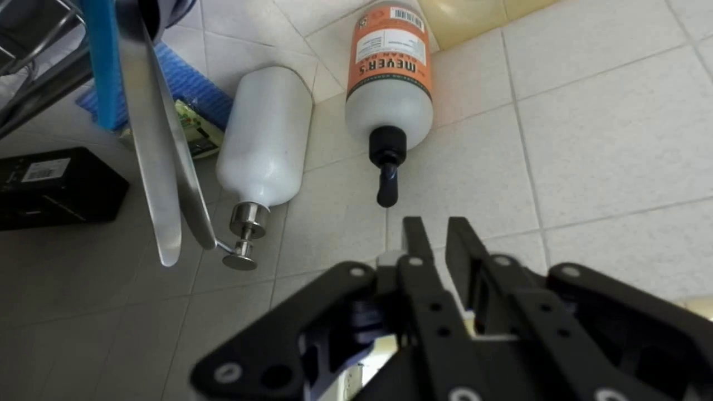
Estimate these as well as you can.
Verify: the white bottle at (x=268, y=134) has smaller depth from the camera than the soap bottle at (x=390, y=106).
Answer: No
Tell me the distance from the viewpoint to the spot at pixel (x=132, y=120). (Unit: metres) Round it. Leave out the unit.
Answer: 0.20
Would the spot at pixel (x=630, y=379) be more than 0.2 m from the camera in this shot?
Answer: No
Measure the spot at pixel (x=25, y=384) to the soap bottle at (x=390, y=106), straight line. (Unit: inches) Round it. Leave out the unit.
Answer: 22
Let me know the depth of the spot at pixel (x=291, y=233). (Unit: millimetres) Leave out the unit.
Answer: 373
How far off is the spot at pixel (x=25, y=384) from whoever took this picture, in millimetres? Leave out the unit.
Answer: 488
